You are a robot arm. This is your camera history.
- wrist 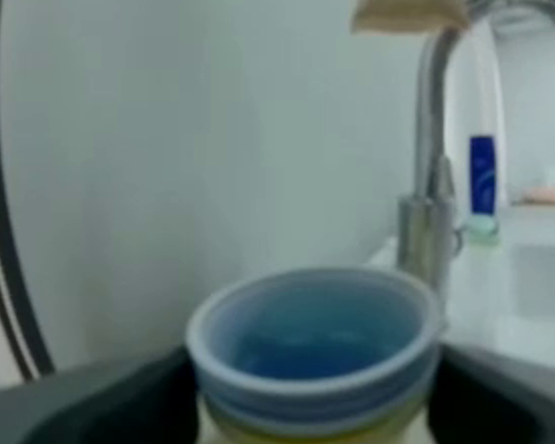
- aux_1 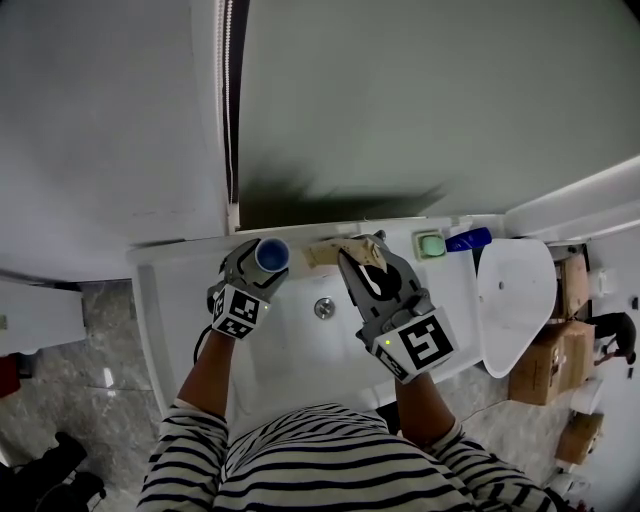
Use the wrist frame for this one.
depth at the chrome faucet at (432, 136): 20.0 centimetres
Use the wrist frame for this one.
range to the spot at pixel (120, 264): 24.7 centimetres
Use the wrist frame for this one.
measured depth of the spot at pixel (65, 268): 21.4 centimetres
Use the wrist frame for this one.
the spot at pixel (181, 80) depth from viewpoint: 27.9 centimetres
